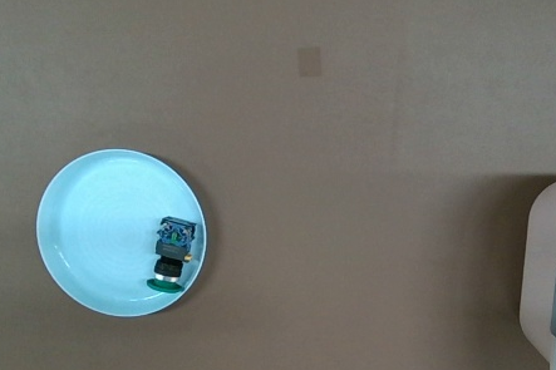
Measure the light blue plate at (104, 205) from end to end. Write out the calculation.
Real size: about 18.2 cm
Edges: (37, 232), (205, 232)
Size in pixels = 205 - 37 = 168 px
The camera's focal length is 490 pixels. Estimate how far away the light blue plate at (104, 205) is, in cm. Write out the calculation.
Depth = focal length * real size / size in pixels = 490 * 18.2 / 168 = 53.1 cm
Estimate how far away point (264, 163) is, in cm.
52.9
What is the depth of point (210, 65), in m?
0.512
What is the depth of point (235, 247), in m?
0.546
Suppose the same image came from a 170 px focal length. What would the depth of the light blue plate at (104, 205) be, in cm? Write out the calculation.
Depth = focal length * real size / size in pixels = 170 * 18.2 / 168 = 18.4 cm
